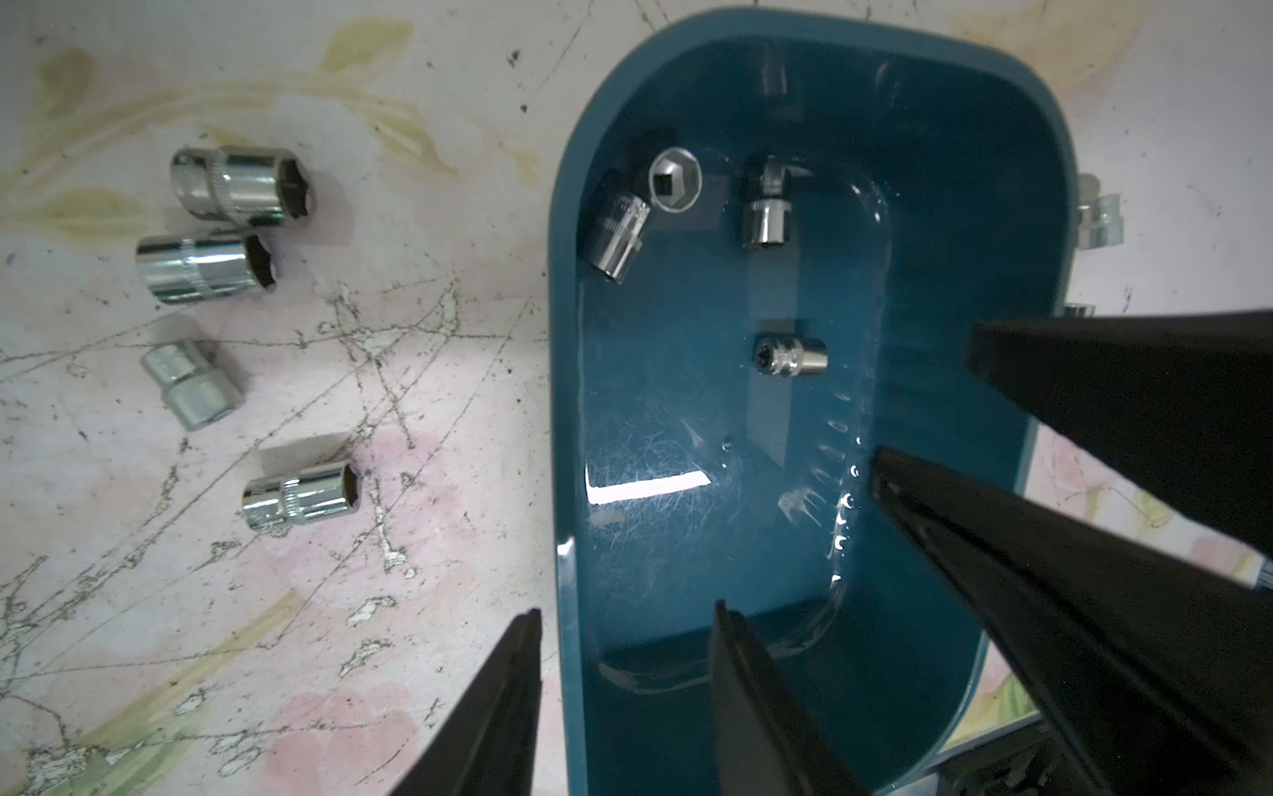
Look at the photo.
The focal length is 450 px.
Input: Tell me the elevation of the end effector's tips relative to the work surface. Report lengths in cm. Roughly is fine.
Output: 9cm
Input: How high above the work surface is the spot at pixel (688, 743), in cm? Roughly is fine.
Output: 3cm
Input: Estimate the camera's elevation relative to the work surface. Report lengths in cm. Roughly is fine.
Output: 17cm
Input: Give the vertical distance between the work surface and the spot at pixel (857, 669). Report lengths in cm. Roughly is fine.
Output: 3cm
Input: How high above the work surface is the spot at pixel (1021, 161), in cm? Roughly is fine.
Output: 6cm
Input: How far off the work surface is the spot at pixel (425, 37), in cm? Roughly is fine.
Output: 0cm
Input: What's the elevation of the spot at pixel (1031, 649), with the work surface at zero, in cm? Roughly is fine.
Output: 13cm
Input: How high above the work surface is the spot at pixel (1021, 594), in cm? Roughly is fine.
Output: 12cm
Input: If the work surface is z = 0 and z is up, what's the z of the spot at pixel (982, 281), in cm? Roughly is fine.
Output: 4cm
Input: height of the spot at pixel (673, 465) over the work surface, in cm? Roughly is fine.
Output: 0cm
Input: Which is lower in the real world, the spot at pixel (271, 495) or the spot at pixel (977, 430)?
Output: the spot at pixel (271, 495)
